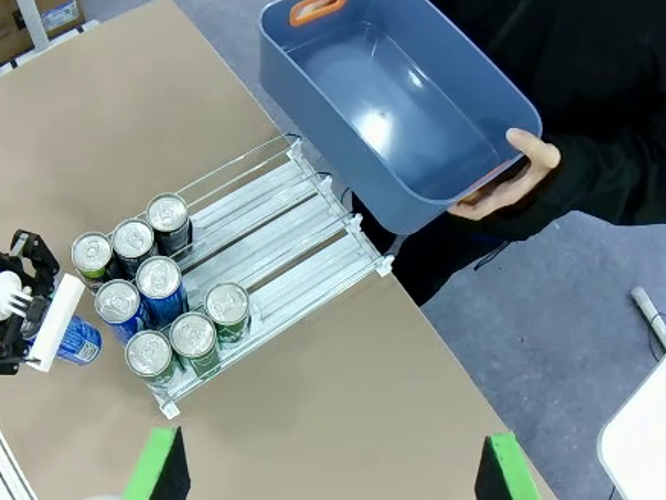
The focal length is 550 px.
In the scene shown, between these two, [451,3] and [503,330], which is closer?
[451,3]

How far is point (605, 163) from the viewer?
1.858 feet

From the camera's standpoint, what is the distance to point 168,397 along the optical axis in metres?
0.674

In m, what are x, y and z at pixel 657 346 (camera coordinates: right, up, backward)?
(1.282, -0.358, -1.876)

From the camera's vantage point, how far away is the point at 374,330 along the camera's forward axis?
768 mm

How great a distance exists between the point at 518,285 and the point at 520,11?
1445 millimetres

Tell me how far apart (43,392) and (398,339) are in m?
0.505

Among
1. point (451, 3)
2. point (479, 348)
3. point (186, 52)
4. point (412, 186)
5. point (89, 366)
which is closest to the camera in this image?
point (412, 186)

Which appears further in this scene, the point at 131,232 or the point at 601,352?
the point at 601,352

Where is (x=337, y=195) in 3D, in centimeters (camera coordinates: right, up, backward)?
(0.7, 8.3, -84.2)

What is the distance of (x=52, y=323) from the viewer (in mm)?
367

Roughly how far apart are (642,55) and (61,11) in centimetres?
206.7

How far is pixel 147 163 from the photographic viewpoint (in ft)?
2.661

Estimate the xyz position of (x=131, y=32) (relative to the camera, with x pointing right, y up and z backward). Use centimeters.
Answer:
(-36.4, 40.4, -90.8)

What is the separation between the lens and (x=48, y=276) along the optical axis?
488mm

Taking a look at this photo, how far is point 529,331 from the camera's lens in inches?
71.82

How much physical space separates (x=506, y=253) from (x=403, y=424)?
1323 mm

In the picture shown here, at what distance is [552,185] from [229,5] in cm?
191.7

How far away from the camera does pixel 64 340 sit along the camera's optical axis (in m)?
0.514

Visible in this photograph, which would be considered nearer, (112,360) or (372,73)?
(372,73)

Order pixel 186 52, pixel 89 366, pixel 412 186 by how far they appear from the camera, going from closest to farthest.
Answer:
pixel 412 186 → pixel 89 366 → pixel 186 52

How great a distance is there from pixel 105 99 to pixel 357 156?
0.532m

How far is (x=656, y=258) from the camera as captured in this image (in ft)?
6.655
